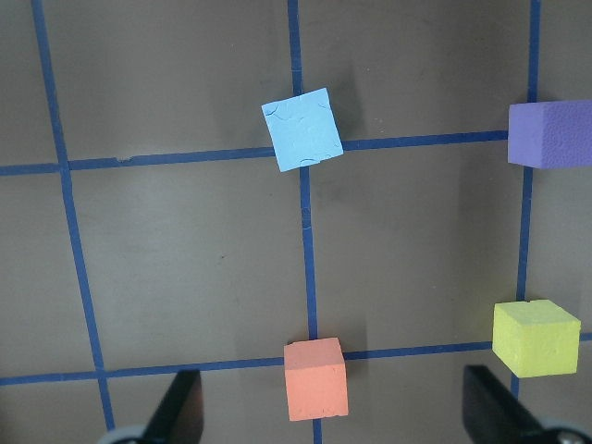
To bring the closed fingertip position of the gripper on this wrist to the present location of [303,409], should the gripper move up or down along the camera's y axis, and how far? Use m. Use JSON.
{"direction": "down", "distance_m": 0.133}

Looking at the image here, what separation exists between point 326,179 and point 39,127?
29.5 cm

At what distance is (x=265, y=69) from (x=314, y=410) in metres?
0.346

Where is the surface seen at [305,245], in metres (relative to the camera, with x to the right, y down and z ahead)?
(0.008, 0.026, 0.467)

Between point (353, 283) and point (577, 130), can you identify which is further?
point (353, 283)

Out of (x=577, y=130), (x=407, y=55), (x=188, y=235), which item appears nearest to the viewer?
(x=577, y=130)

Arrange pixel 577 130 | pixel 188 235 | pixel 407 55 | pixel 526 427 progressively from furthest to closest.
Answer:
pixel 188 235 → pixel 407 55 → pixel 577 130 → pixel 526 427

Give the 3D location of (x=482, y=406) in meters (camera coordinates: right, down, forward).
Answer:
(0.055, 0.056, 0.129)

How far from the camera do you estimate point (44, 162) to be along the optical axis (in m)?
0.438

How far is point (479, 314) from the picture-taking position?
1.609 feet

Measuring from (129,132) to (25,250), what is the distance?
17.2cm

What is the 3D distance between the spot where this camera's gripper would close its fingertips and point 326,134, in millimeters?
262

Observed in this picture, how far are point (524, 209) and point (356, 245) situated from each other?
0.186 metres

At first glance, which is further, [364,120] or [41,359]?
[41,359]

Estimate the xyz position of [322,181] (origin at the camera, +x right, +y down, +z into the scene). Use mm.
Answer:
(26, -42, 452)

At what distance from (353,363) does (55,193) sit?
37.4 cm

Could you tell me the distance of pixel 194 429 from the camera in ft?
0.447

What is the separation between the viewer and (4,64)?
1.366 feet

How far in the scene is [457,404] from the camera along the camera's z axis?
51.5cm

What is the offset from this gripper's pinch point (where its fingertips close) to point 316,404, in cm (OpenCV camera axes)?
(0.7, 12.8, 27.8)

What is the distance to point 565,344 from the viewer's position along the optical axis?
43.4cm

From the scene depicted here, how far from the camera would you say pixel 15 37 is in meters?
0.411

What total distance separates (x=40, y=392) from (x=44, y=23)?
1.317 feet

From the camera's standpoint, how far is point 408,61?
1.402ft

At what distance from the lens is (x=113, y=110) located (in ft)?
1.408

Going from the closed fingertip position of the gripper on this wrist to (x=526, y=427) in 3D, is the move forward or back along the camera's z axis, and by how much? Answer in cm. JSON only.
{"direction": "back", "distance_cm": 5.0}

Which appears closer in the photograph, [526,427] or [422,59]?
[526,427]
